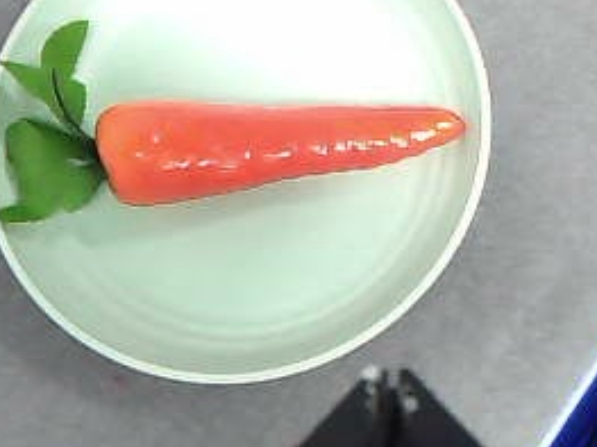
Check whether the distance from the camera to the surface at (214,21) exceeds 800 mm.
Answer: no
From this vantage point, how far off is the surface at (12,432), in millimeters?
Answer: approximately 416 mm
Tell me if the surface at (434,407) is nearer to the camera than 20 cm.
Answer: yes
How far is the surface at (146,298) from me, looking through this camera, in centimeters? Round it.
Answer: approximately 42 cm
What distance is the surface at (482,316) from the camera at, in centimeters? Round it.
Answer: approximately 40 cm
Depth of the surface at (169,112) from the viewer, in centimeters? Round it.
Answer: approximately 39 cm
